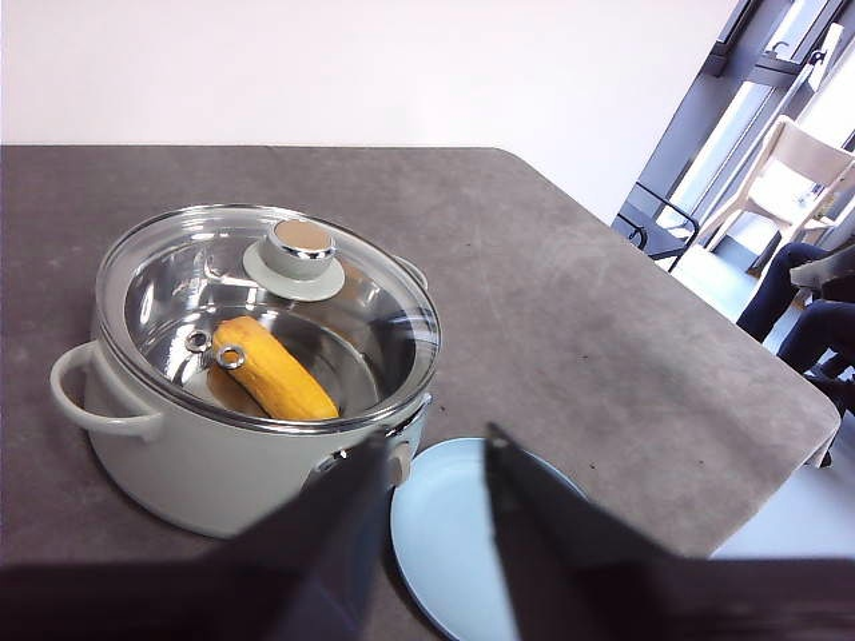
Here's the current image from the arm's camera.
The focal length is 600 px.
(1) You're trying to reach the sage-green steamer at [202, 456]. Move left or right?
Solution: left
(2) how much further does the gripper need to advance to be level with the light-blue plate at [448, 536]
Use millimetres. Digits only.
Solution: 280
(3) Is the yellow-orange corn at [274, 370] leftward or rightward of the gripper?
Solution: left
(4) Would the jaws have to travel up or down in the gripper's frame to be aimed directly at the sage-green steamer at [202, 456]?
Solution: down
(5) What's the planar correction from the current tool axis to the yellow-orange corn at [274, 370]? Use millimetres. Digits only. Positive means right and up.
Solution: (-121, -120)
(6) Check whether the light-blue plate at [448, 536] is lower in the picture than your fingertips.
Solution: Yes
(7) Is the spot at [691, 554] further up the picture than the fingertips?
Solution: No
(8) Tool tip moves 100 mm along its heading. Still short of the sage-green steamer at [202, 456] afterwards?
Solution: Yes
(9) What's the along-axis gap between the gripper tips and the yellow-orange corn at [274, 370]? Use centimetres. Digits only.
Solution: 29.3
